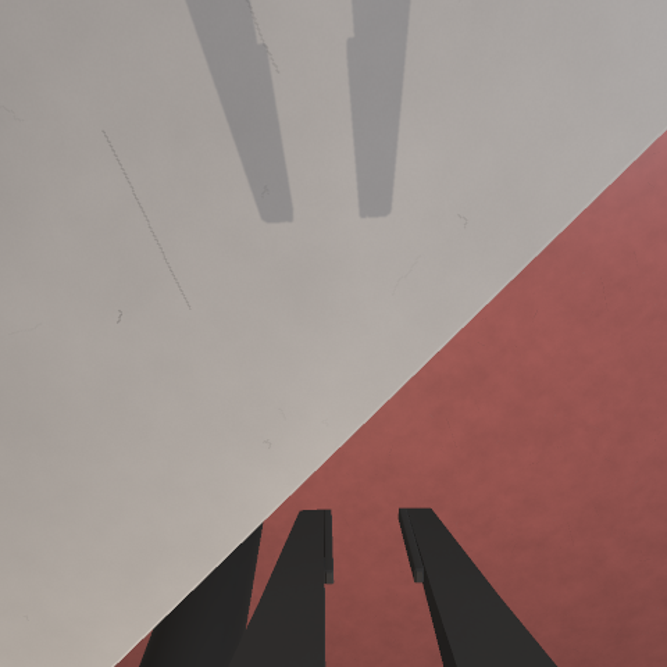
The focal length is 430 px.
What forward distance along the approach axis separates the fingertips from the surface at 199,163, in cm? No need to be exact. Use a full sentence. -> Along where the gripper points, the separation between its tips and the surface at 199,163 is 5 cm.
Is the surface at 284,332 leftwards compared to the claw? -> Yes.
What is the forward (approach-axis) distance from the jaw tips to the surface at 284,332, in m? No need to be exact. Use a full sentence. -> The surface at 284,332 lies ahead of the gripper tips, along the gripper axis, by 0.05 m.
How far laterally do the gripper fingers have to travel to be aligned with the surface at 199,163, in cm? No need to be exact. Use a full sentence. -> The left-right offset of the surface at 199,163 with respect to the end effector is 5 cm left.
